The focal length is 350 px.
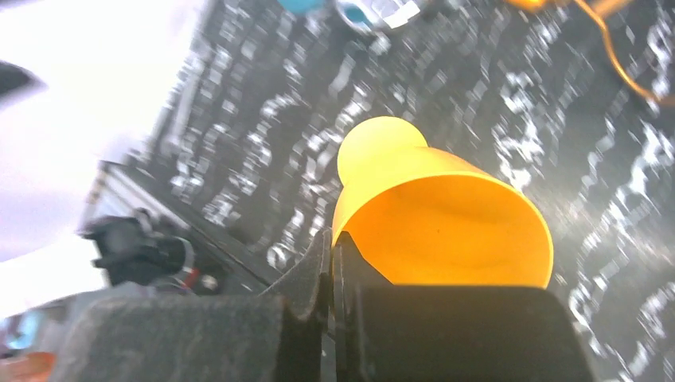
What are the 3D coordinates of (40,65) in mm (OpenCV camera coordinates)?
(-494, -213, 566)

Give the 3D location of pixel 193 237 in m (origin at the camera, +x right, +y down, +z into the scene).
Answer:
(-0.242, 0.072, 0.574)

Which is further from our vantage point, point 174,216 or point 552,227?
point 174,216

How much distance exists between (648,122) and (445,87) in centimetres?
19.8

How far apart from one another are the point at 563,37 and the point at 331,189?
315mm

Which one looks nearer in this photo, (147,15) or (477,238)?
(477,238)

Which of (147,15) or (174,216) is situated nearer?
(174,216)

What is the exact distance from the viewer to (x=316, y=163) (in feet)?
1.586

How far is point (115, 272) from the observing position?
44.7cm

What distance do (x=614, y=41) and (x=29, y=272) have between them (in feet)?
2.246

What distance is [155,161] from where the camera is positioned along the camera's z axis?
2.123 ft

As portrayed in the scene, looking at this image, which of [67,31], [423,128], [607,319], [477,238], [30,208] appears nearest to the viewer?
[477,238]

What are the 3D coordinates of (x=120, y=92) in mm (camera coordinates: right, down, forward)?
(-435, -203, 683)

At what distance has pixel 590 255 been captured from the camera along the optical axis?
0.328 meters

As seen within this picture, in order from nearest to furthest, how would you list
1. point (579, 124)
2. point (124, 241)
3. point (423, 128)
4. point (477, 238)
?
point (477, 238) < point (579, 124) < point (423, 128) < point (124, 241)

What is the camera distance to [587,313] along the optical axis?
1.059 feet

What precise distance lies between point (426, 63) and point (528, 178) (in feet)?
0.613

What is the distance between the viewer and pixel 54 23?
1.832 feet

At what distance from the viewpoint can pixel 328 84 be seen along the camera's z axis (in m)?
0.494

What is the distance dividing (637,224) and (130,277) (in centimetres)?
58.5

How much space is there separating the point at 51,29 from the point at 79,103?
4.93 inches

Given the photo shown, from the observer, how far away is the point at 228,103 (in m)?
0.580

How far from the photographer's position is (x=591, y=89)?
13.65 inches
